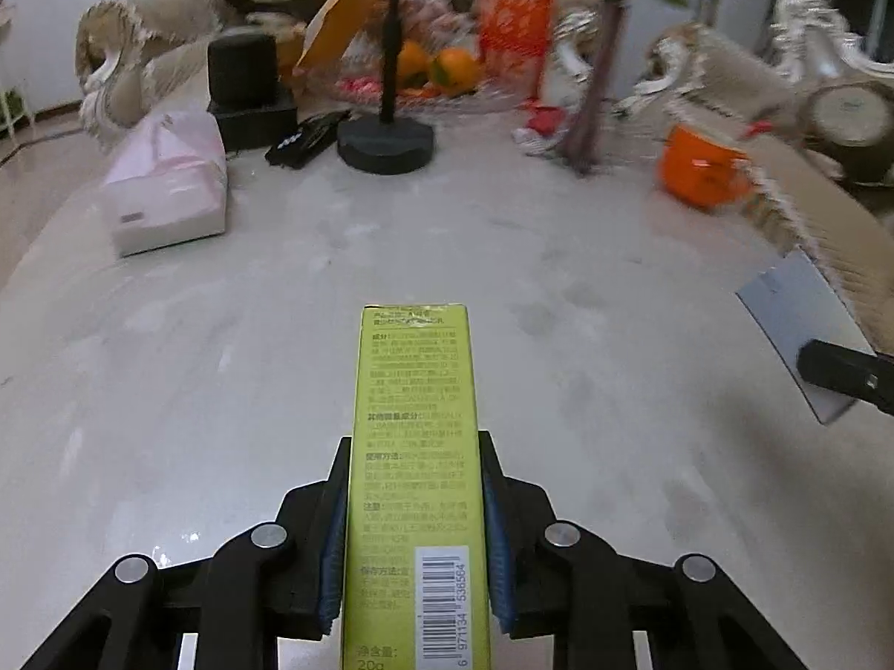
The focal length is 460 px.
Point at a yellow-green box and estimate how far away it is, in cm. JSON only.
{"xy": [415, 447], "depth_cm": 10.0}
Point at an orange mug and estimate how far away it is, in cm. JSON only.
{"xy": [700, 168], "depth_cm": 38.9}
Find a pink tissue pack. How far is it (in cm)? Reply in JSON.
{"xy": [170, 194], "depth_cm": 27.2}
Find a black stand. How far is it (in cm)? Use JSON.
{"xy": [389, 138], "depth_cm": 40.5}
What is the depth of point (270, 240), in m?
0.306
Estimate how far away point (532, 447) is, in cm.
20.4
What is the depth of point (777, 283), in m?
0.151
